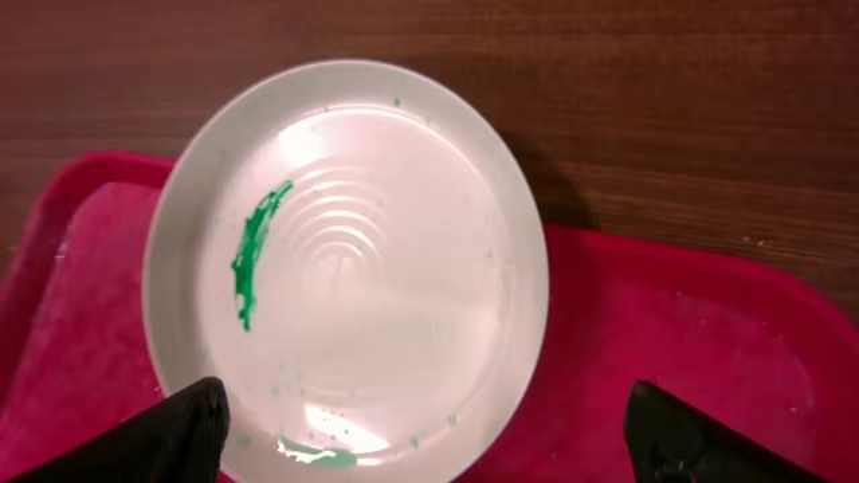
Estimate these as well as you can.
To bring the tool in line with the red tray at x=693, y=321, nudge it right.
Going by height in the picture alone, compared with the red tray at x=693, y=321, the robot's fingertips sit lower.
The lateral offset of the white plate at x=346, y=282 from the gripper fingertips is 1.5 in to the left.
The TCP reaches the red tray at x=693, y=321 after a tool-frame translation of 4.2 in to the right, 1.2 in down and 2.8 in forward.
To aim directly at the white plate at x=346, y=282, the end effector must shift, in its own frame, down.
